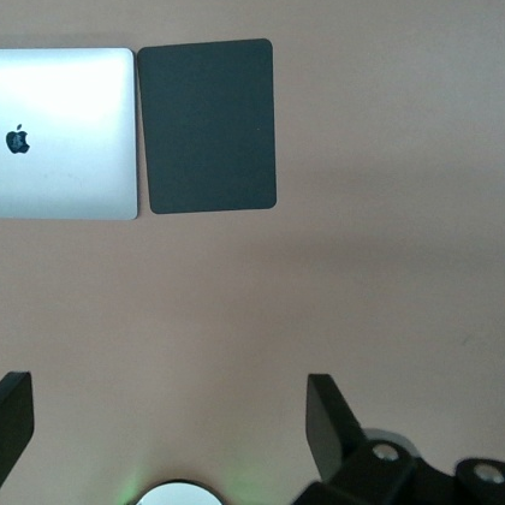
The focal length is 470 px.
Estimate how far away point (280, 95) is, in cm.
57.1
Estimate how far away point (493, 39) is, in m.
0.548
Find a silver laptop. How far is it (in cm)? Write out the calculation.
Pixel: (15, 132)
Edges: (13, 50), (15, 217)
Size in pixels = sqrt((15 - 13)^2 + (217 - 50)^2) = 167 px
Actual size ≈ 21.0 cm
Depth = focal length * actual size / size in pixels = 470 * 21.0 / 167 = 59.1 cm
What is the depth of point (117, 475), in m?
0.707
